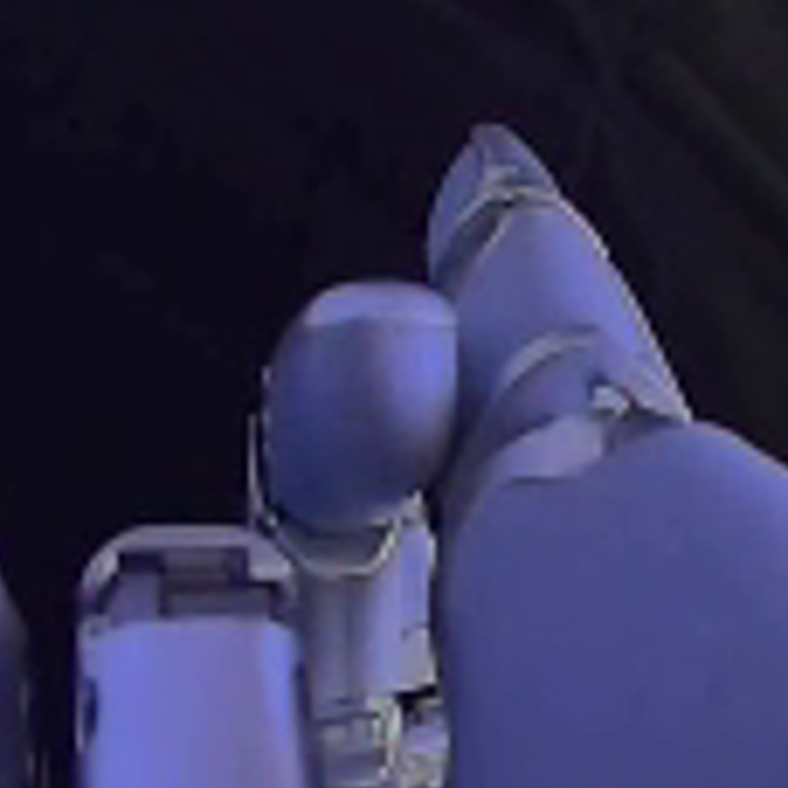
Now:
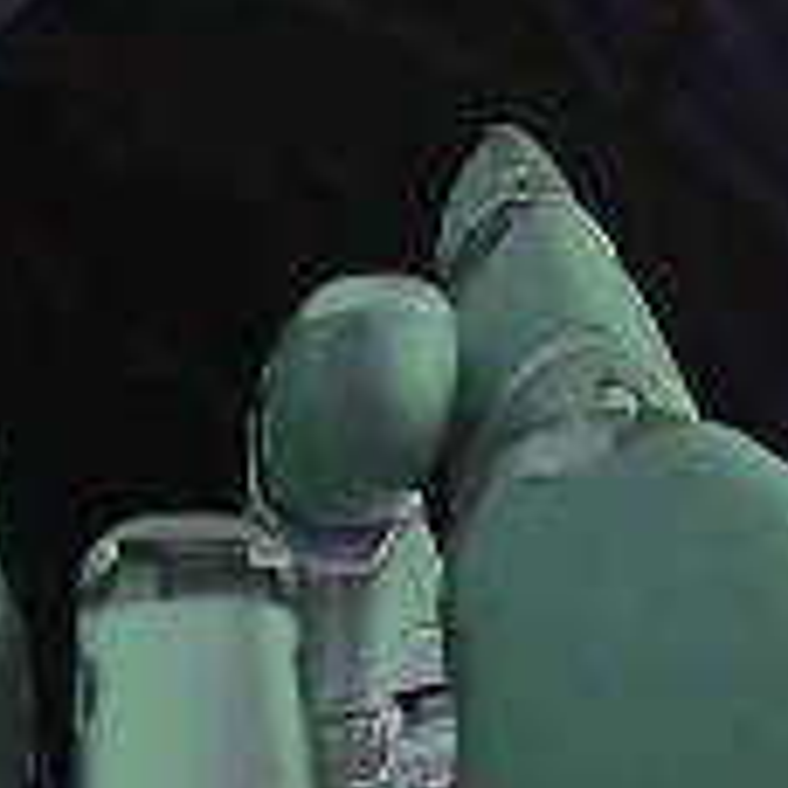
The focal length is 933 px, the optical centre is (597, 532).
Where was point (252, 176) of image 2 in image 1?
[232, 114]
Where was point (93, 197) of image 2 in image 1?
[72, 130]
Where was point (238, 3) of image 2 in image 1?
out of view
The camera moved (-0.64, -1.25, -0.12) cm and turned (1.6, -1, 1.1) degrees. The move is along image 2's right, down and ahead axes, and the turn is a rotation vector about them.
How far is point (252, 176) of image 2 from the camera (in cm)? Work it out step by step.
In image 1: (232, 114)
Lens distortion: too large to triangulate
Estimated depth ≈ 65.1 cm
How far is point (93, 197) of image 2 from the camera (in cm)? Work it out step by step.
In image 1: (72, 130)
Lens distortion: too large to triangulate
Estimated depth ≈ 56.4 cm
